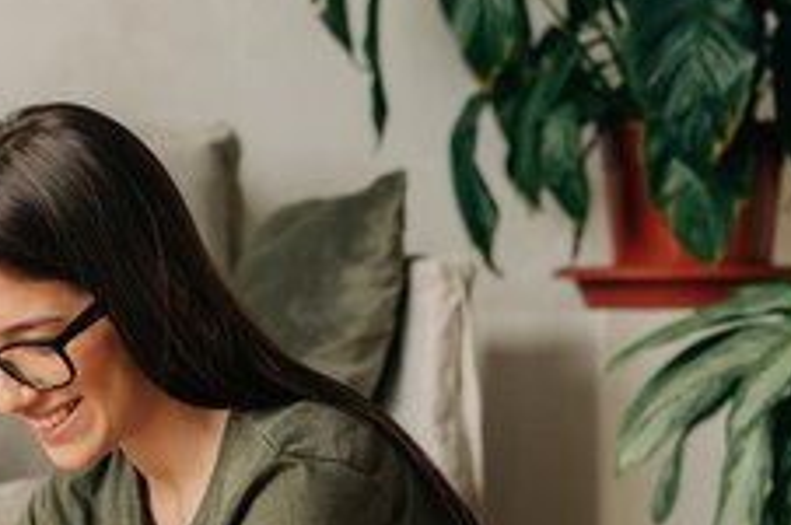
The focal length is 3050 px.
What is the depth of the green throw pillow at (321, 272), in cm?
369.5
